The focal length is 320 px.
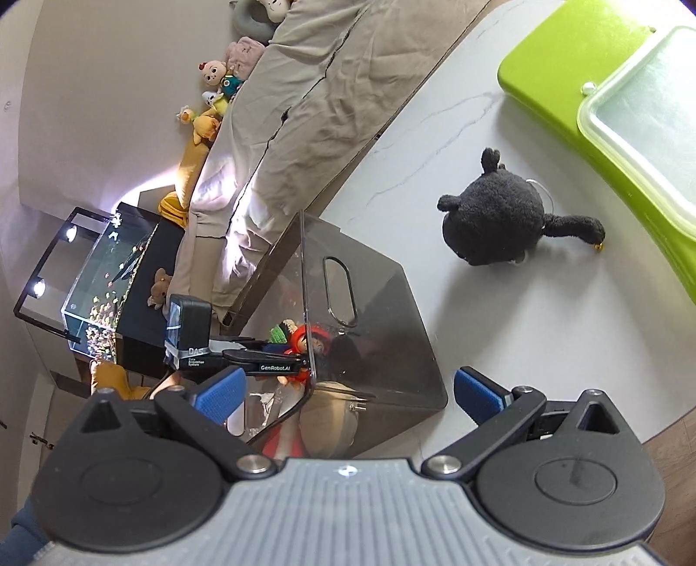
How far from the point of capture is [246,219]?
1.211m

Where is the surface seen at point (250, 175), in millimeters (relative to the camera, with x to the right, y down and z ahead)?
(-513, -619, 1582)

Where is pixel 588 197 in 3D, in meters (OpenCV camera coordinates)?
(0.194, -0.077, 0.199)

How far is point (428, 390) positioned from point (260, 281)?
1175 mm

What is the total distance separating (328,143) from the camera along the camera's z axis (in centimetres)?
93.1

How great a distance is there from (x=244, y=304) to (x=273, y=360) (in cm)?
119.5

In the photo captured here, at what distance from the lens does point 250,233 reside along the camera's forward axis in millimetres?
1188

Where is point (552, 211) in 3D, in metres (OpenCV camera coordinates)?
(0.173, -0.068, 0.229)

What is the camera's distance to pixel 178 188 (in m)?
1.688

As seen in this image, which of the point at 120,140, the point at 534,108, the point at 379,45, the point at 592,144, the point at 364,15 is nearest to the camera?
the point at 592,144

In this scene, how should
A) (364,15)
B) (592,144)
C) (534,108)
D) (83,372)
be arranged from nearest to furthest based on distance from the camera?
(592,144) < (534,108) < (364,15) < (83,372)

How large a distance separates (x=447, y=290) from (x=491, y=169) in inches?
5.17

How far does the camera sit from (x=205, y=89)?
1376 mm

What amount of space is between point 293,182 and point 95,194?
5.865 feet

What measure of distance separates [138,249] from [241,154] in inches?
36.56

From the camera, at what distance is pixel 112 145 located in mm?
1480

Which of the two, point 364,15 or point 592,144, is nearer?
point 592,144

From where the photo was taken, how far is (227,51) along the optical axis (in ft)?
4.044

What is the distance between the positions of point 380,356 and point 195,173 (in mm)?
1759

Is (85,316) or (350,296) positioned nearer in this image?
(350,296)

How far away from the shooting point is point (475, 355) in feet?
0.855

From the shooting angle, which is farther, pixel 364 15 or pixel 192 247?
pixel 192 247

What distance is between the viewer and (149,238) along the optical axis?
1746 mm
